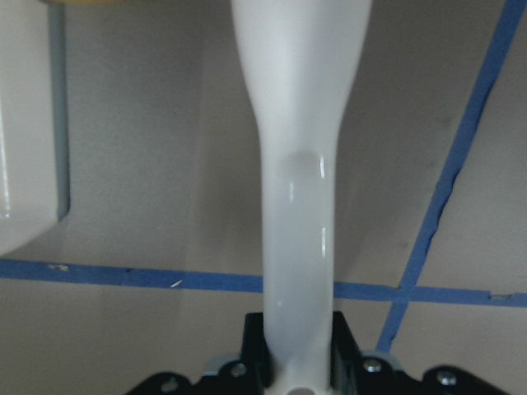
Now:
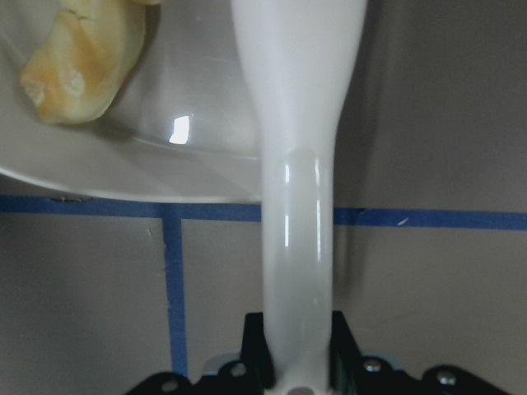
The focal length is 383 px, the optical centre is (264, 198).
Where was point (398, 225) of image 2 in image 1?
[173, 286]
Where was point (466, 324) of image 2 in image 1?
hidden
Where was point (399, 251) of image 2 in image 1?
[175, 312]
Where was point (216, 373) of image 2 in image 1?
on the gripper
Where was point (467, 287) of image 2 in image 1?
hidden
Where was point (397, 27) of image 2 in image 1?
[155, 75]
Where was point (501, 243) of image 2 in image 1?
hidden
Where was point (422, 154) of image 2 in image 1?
[193, 214]
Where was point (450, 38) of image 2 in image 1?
[216, 95]
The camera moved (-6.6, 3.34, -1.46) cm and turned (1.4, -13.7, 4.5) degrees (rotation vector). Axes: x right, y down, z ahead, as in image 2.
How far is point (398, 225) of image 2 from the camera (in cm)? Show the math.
Same point in image 1: (173, 286)
Lens distortion: small
Without the rotation = (173, 286) rotated by (-1.4, 13.7, -4.5) degrees = (273, 297)
Disparity in x = 273 - 398 = -125 px
Pixels from centre = 273 - 264 = 9 px
Depth = (focal length × move right - pixels from centre × move ahead) / disparity = (383 × (-6.6) - 9 × (-1.46)) / (-125) = (-2527.8 - (-13.14)) / (-125) = -2514.66 / (-125) = 20.1 cm
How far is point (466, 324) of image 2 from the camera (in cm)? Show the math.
Same point in image 1: hidden, so can't triangulate
Estimated depth ≈ 22.0 cm
